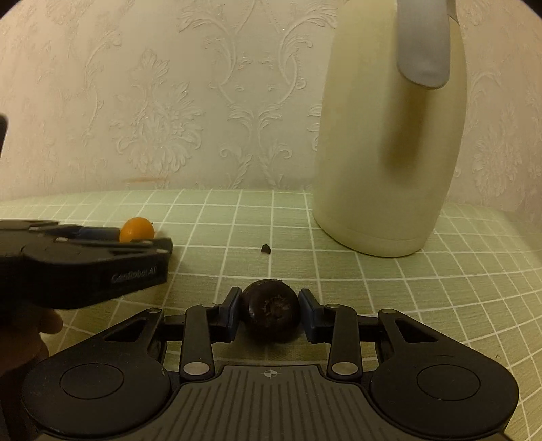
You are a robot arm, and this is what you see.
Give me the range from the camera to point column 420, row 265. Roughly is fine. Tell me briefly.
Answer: From the lens, point column 420, row 265 is about 21 cm away.
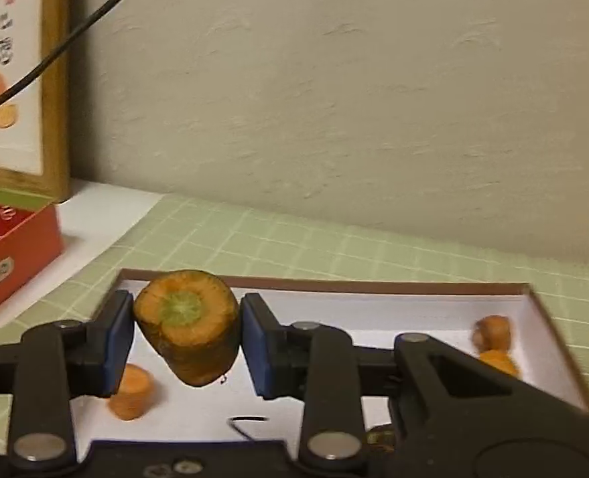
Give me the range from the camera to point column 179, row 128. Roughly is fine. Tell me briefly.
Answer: From the lens, point column 179, row 128 is about 59 cm away.
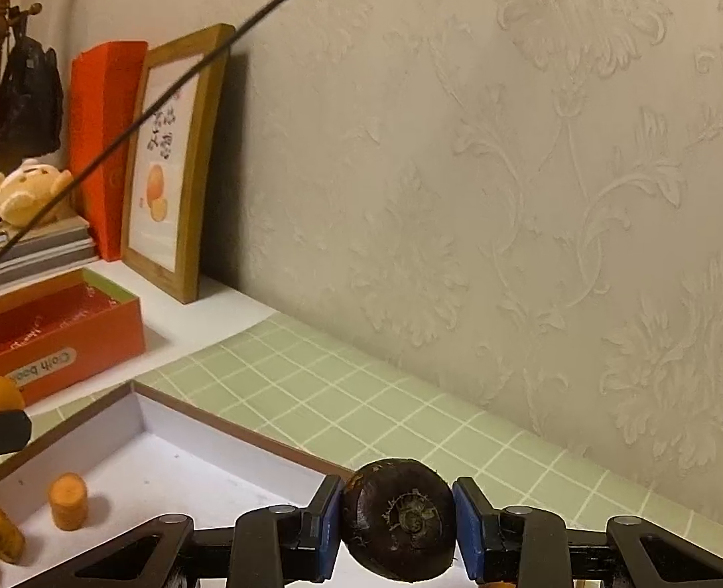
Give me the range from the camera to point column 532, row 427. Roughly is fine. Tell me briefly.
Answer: From the lens, point column 532, row 427 is about 40 cm away.
